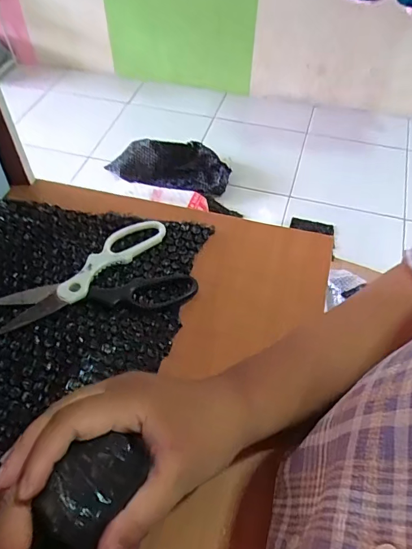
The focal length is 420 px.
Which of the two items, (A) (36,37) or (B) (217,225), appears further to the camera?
(A) (36,37)

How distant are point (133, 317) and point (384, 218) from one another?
1.282 metres

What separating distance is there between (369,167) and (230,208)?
617 mm

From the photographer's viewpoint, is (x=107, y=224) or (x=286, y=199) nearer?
(x=107, y=224)

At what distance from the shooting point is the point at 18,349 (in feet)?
1.248

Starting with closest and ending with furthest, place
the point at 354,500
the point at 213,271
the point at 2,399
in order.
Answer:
the point at 354,500 → the point at 2,399 → the point at 213,271

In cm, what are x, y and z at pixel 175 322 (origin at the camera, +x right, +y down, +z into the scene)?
(-2.9, 4.6, 40.3)

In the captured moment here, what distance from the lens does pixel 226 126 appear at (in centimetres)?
183.8

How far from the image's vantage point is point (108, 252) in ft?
1.447

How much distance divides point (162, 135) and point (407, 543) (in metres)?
1.995

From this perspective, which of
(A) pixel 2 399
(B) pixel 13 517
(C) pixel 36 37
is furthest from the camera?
(C) pixel 36 37

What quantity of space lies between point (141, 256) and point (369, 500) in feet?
1.042

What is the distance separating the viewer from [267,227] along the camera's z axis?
19.09 inches

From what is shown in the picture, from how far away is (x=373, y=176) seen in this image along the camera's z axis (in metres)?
1.698

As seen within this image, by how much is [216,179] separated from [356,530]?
4.784ft

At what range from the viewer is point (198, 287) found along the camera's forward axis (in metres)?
0.426

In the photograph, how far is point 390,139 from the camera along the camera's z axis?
5.641 ft

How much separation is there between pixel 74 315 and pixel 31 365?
0.193ft

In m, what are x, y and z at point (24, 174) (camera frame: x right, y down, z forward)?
(-0.218, -0.120, 0.507)

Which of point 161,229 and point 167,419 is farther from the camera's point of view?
point 161,229

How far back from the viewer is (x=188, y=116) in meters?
1.842

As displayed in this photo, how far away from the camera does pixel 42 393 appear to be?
0.354m

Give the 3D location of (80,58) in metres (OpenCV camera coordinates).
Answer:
(-0.587, -1.008, 2.001)
